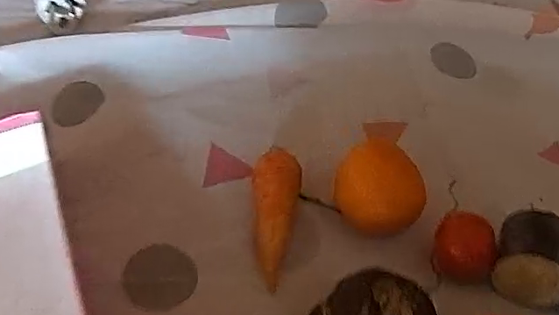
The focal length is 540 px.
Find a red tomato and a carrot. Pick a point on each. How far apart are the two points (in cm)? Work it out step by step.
Red tomato: pixel (463, 246), depth ≈ 21.4 cm
Carrot: pixel (278, 172), depth ≈ 23.3 cm
Gap across the image ≈ 8.3 cm
Depth gap = 23.3 - 21.4 = 1.9 cm
Total distance = sqrt(gap across the image^2 + depth gap^2) = sqrt(8.3^2 + 1.9^2) = 8.5 cm
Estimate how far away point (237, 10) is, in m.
0.293
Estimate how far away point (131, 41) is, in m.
0.274
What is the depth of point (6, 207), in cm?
22.0
